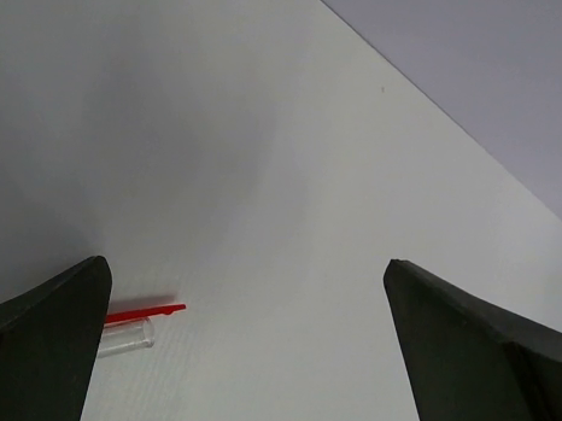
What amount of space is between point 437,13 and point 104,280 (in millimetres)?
152

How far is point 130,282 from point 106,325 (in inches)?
0.62

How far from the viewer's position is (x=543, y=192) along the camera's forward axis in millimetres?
369

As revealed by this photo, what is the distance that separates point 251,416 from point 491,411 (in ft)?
0.463

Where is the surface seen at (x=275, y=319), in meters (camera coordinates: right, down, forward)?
(-0.003, 0.048, 0.209)

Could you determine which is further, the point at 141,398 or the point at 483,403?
the point at 141,398

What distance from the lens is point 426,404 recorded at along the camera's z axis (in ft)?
0.396

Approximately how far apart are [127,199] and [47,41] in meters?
0.052

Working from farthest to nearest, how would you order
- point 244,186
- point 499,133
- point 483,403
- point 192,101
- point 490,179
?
point 490,179 > point 499,133 > point 244,186 > point 192,101 > point 483,403

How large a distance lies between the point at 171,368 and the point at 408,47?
0.550 ft

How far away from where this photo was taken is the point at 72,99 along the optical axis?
13.5 cm

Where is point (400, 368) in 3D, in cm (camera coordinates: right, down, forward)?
(7.3, 9.7, 29.0)

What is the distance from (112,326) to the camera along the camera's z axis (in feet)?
0.511

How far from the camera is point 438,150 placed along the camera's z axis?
0.912 feet

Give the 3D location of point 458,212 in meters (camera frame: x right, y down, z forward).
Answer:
(0.114, 0.002, 0.308)

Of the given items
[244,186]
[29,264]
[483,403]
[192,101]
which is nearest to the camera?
[483,403]

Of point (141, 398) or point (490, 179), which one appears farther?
point (490, 179)

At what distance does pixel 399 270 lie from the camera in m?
0.143

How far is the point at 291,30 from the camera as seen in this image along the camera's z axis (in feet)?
0.616

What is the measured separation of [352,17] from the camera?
0.200 m

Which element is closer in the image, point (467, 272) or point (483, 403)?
point (483, 403)

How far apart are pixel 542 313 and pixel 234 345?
37.3cm

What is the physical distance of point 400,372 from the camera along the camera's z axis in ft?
0.954
